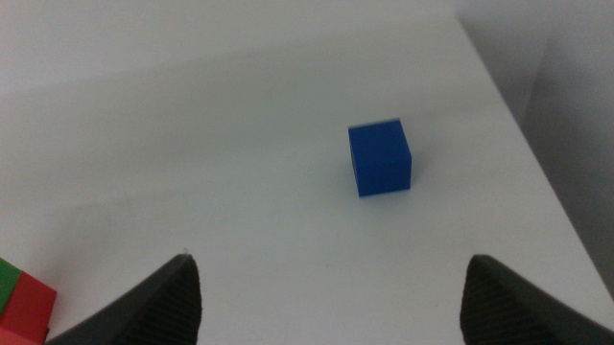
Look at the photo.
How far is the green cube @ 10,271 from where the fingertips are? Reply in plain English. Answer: Distance from the claw tips to the green cube @ 10,271 is estimated at 33.7 cm.
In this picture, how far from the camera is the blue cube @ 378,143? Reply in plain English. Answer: The blue cube @ 378,143 has a depth from the camera of 38.5 cm.
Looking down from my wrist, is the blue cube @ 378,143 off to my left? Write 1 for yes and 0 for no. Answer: 0
